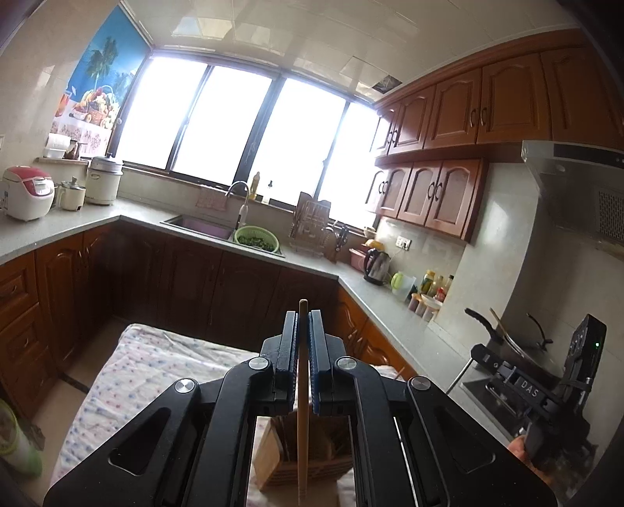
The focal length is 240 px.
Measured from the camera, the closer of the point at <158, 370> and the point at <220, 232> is the point at <158, 370>.
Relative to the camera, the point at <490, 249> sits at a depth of 0.8 meters.
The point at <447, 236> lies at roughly 1.2 meters from the camera.
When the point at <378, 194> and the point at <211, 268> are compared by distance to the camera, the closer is the point at <211, 268>.
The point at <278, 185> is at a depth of 2.0 meters.
